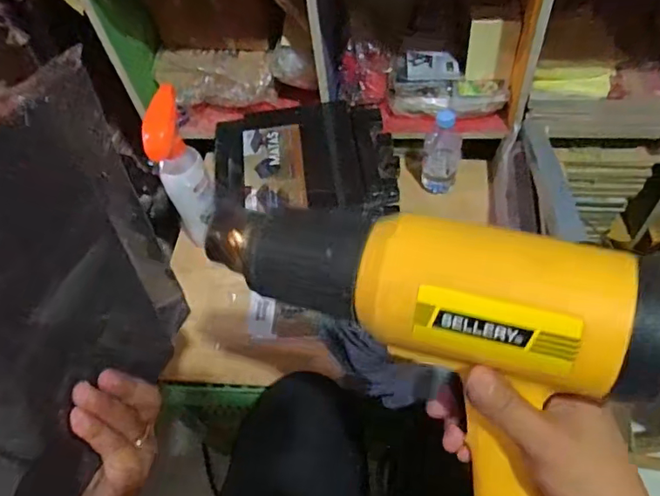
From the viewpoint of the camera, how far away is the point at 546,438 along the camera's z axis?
25.0 centimetres

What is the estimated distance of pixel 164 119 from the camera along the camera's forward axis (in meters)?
0.637

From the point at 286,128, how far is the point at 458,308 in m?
0.585

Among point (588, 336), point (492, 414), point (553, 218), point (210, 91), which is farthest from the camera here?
point (210, 91)

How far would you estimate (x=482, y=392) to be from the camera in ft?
0.824

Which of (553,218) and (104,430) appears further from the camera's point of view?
(553,218)

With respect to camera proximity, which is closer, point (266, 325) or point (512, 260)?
point (512, 260)

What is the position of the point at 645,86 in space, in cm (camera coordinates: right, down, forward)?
(45.7, -23.3, 73.6)

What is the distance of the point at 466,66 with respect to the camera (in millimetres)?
812

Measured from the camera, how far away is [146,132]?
25.08 inches

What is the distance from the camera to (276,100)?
35.54 inches

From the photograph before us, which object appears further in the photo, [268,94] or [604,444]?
[268,94]

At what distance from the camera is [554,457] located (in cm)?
25.0

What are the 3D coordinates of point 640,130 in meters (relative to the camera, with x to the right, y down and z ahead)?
(0.474, -0.179, 0.776)

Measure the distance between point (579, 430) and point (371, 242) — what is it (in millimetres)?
139

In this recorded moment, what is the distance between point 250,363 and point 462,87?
525 millimetres

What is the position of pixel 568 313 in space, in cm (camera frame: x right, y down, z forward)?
(10.4, 2.9, 22.4)

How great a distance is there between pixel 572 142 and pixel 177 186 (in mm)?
596

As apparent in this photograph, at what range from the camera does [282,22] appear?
2.700 ft

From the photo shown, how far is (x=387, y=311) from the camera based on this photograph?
0.254 metres

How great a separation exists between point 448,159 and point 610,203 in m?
0.351

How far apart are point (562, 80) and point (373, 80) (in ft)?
0.940

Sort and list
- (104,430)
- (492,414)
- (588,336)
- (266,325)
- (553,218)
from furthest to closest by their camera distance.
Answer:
(266,325), (553,218), (104,430), (492,414), (588,336)
